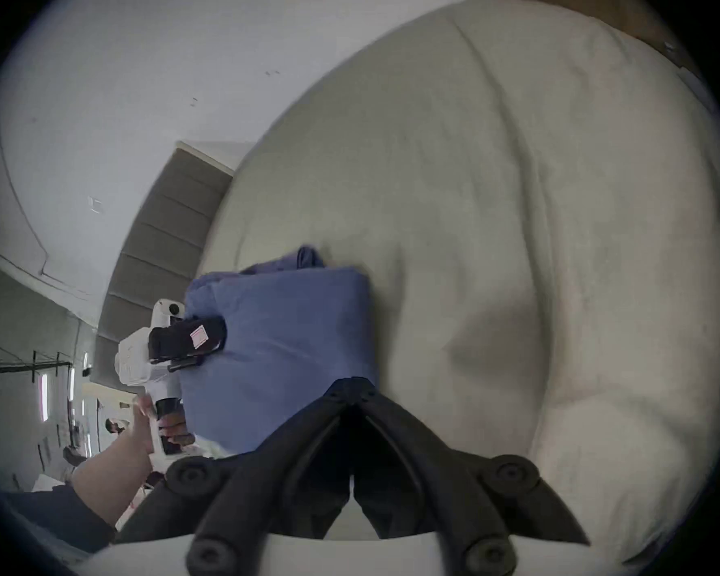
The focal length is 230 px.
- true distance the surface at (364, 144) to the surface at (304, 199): 11.6 cm.
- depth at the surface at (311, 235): 26.9 cm.
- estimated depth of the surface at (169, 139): 76.3 cm.
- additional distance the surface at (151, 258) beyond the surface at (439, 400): 52.8 cm.
